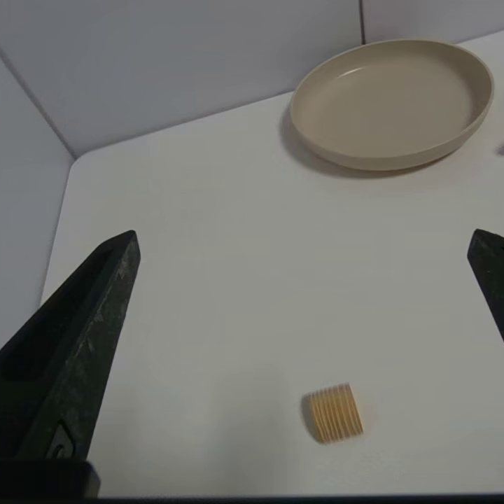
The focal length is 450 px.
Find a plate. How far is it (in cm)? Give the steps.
Location: (390, 103)
Opposite edges: (289, 110), (491, 100)
Span in pixels = sqrt((491 - 289)**2 + (110 - 100)**2) = 202 px
True span ~ 20.5 cm
Depth = focal length * true span / span in pixels = 450 * 20.5 / 202 = 45.7 cm
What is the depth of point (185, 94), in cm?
56.4
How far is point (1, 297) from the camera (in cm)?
41.5
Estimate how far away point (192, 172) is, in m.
0.519
